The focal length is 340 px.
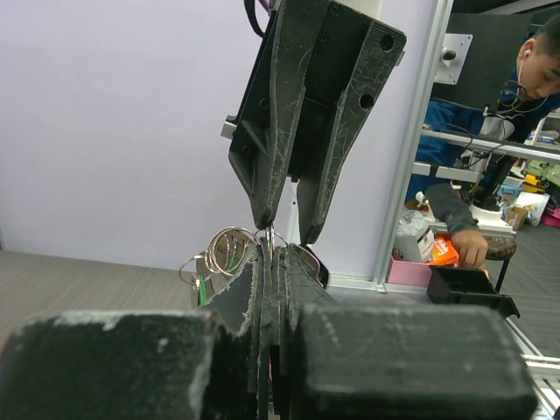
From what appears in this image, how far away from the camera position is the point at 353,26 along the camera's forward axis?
0.18 metres

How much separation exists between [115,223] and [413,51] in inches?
31.55

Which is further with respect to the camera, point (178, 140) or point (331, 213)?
point (331, 213)

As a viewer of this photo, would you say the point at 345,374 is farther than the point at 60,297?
No

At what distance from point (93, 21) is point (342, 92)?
2.464 feet

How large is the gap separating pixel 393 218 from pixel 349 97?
2.333 feet

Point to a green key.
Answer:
(203, 285)

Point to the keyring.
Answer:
(235,231)

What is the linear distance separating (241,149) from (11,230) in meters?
0.94

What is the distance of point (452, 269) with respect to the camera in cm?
85.9

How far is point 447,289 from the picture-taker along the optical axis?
0.78 meters

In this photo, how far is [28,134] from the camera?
788mm

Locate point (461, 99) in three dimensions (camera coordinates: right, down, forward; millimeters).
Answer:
(442, -275, 832)

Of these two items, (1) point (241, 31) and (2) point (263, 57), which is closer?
(2) point (263, 57)

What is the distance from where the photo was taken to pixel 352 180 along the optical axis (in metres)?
0.83

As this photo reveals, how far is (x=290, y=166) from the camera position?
0.22 m

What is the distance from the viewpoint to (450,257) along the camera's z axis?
895 millimetres

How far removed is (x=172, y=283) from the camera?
32.16 inches

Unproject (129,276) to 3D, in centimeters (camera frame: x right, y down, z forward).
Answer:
(-36.6, 15.5, 82.4)
